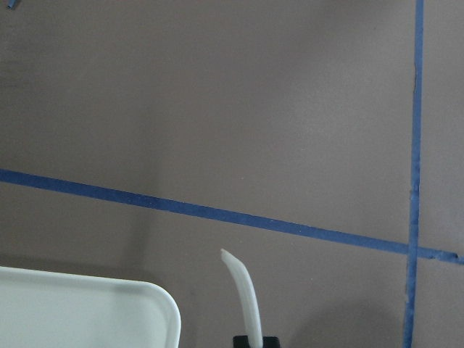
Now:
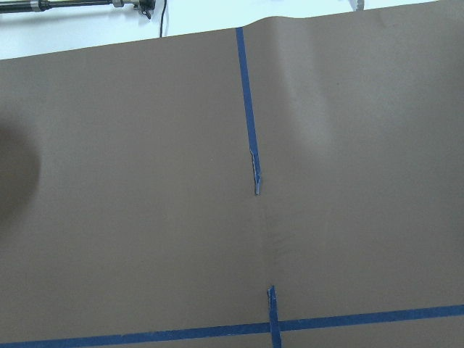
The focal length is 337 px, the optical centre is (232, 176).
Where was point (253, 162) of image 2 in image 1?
out of view
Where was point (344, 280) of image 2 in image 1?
[73, 140]
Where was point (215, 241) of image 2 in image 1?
out of view
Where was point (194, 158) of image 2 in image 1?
out of view
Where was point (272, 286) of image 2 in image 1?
out of view
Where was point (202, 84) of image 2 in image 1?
out of view
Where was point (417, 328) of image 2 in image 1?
[139, 216]
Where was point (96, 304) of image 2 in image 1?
out of view
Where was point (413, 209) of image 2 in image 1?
[196, 90]
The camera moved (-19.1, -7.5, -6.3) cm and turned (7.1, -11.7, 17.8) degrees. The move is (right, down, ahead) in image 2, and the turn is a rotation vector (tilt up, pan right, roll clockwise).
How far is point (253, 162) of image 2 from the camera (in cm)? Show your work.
In image 1: out of view, so can't triangulate
Estimated depth ~ 41.6 cm
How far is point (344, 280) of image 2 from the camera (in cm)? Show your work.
In image 1: (73, 140)
Lens distortion: small
With the camera's turn undone = (73, 140) rotated by (-7.1, 11.7, -17.8) degrees = (153, 219)
Shift in x = 153 - 344 = -191 px
Pixels from centre = 153 - 232 = -79 px
Depth = (focal length * move right - pixels from centre * move ahead) / shift = (337 * (-19.1) - (-79) * (-6.3)) / (-191) = (-6436.7 - 497.7) / (-191) = -6934.4 / (-191) = 36.3 cm
